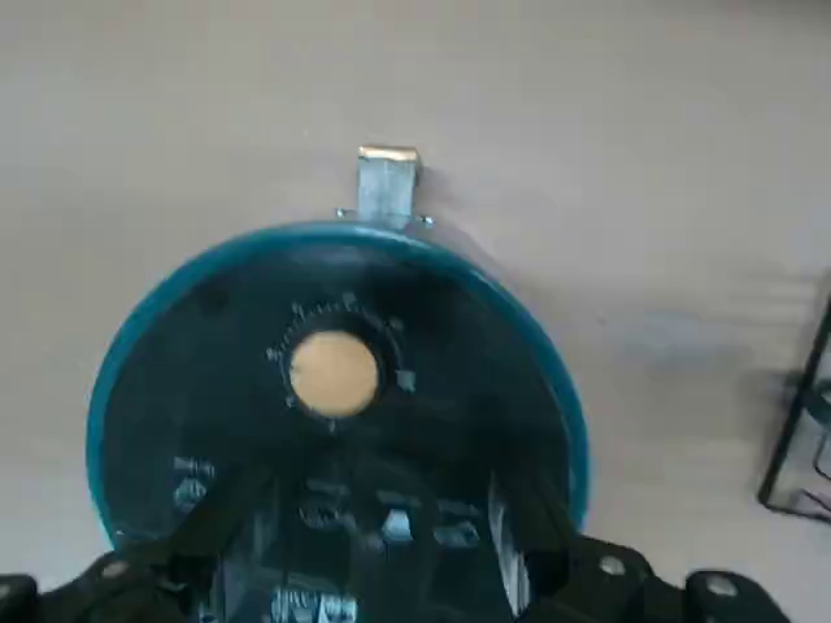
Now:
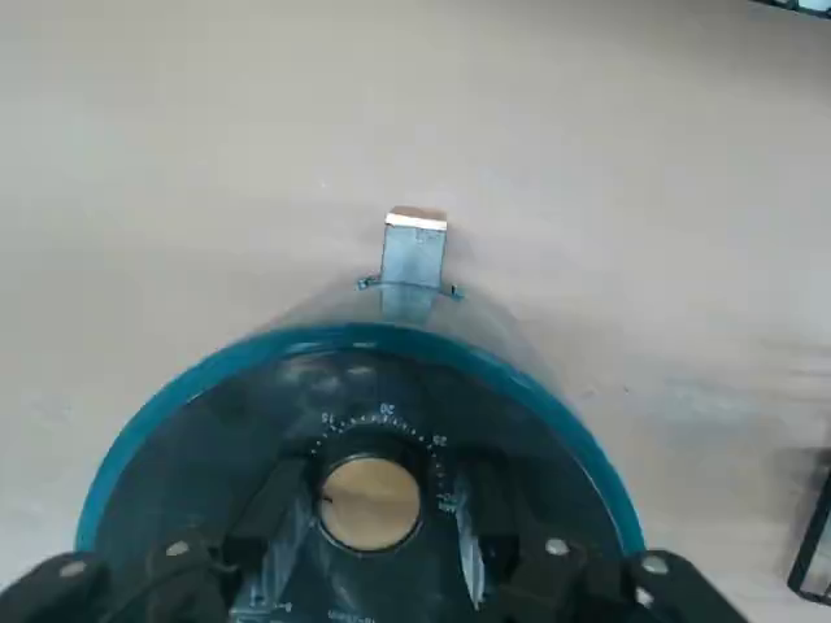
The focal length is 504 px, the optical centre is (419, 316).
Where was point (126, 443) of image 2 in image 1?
[125, 338]
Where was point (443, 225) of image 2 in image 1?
[412, 156]
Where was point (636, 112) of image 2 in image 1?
[607, 49]
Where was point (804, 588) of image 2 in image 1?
[771, 502]
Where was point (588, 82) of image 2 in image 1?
[559, 21]
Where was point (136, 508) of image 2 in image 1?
[138, 395]
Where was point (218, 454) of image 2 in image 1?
[206, 344]
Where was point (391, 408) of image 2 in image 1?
[354, 295]
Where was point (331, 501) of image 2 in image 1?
[300, 370]
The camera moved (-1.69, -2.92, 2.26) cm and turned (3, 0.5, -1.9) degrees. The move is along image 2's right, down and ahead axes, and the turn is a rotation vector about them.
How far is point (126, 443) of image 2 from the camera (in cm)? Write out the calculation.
Match in image 1: (125, 338)
Lens distortion: small
Without the rotation = (125, 338) rotated by (-3, -0.5, 1.9) degrees = (117, 355)
Parallax in y = 355 - 443 = -88 px
Pixels from centre = 355 - 316 = 39 px
Depth = (focal length * move down - pixels from centre * move ahead) / parallax = (504 * (-2.92) - 39 * 2.26) / (-88) = (-1471.68 - 88.14) / (-88) = -1559.82 / (-88) = 17.7 cm
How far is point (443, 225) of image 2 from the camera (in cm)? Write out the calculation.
Match in image 1: (412, 156)
Lens distortion: small
Without the rotation = (412, 156) rotated by (-3, -0.5, 1.9) degrees = (413, 184)
Parallax in y = 184 - 225 = -41 px
Pixels from centre = 184 - 316 = -132 px
Depth = (focal length * move down - pixels from centre * move ahead) / parallax = (504 * (-2.92) - (-132) * 2.26) / (-41) = (-1471.68 - (-298.32)) / (-41) = -1173.36 / (-41) = 28.6 cm
